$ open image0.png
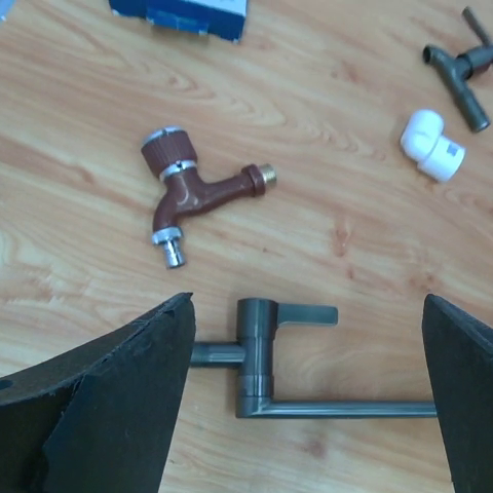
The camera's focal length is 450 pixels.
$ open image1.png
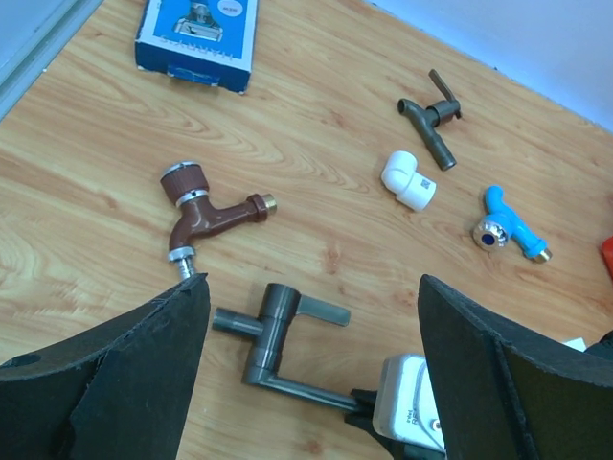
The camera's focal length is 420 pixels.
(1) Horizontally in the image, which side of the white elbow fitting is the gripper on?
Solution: left
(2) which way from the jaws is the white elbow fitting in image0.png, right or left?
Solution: right
